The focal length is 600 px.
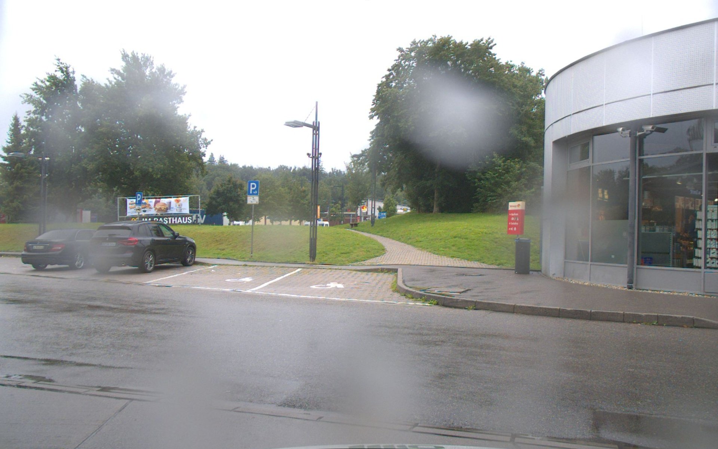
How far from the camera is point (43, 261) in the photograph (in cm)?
2108

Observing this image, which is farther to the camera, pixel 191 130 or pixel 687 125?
pixel 191 130

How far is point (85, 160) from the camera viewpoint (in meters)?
58.0

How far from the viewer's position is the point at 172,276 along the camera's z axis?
61.8 ft

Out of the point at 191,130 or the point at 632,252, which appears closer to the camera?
the point at 632,252

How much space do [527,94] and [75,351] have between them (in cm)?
4060

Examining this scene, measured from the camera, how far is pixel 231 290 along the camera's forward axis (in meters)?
14.7

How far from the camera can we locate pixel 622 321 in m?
9.87

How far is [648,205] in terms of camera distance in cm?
1632

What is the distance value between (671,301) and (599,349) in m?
4.33

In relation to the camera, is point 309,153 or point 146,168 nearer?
point 309,153

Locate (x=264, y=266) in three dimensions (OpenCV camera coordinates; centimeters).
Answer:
(-357, 155, 2156)

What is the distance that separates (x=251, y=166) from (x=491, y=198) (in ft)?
77.0

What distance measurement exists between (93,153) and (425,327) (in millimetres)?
47088

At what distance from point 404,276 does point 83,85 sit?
41683 millimetres

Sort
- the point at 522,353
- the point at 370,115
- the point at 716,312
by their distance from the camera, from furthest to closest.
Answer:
the point at 370,115 → the point at 716,312 → the point at 522,353

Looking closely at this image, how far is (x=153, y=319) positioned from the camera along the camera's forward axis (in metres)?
9.92

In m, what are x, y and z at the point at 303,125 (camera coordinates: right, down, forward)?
(-2.26, -3.31, 22.07)

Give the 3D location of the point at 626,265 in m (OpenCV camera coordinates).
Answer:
(6.19, 1.02, 14.28)

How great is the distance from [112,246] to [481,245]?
15.6 m

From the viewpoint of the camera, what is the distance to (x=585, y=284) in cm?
1450

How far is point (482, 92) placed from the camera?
4547cm

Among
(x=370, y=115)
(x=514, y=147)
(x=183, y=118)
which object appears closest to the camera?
(x=514, y=147)
